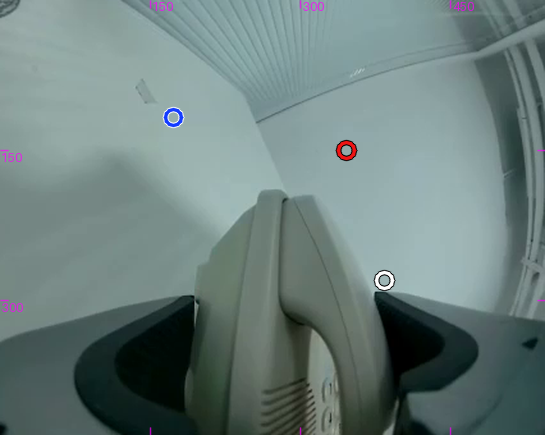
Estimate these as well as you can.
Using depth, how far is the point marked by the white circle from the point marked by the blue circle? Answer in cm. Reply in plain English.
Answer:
Roughly 163.7 cm in a straight line.
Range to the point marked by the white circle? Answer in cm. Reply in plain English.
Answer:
It's roughly 134.6 cm from the lens.
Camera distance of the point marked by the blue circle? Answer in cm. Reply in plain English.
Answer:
Close to 20.8 cm.
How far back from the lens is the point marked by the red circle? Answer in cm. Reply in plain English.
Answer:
106.5 cm or so.
